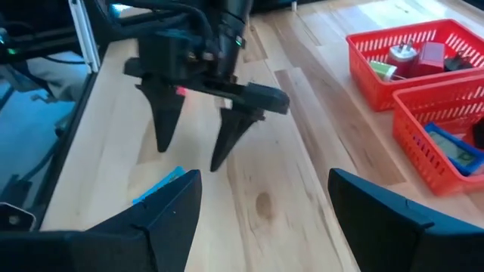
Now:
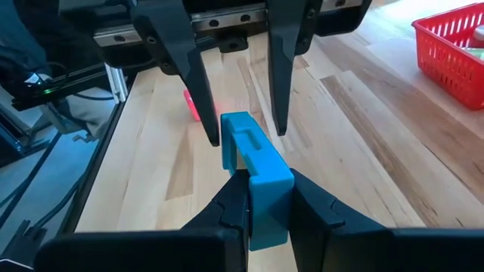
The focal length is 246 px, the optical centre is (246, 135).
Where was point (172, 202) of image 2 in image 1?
[144, 166]
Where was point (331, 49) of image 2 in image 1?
[288, 45]
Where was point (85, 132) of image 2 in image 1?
[45, 92]
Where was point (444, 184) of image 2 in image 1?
[341, 163]
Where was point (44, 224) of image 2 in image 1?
[29, 179]
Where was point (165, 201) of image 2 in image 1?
[137, 165]
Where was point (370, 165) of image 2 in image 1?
[297, 147]
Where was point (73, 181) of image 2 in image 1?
[31, 142]
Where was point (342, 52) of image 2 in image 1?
[296, 49]
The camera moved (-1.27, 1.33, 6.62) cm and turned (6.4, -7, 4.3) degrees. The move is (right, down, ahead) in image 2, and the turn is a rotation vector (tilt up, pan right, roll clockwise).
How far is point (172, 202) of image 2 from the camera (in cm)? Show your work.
Same point in image 1: (144, 166)
Lens distortion: small
Corrected for the turn = (144, 166) rotated by (-6.4, 7, -4.3) degrees = (179, 199)
Shift in x = 179 - 172 = 7 px, too small to triangulate
Estimated depth ≈ 25.1 cm
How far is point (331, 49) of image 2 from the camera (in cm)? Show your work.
Same point in image 1: (288, 45)
Lens distortion: small
Corrected for the turn = (288, 45) rotated by (-6.4, 7, -4.3) degrees = (312, 69)
Shift in y = 69 - 49 = 20 px
Pixels from centre = 69 - 135 = -66 px
Depth = (focal length · move down - pixels from centre · move ahead) / shift = (246 · 1.33 - (-66) · 6.62) / 20 = (327.18 - (-436.92)) / 20 = 764.1 / 20 = 38.2 cm
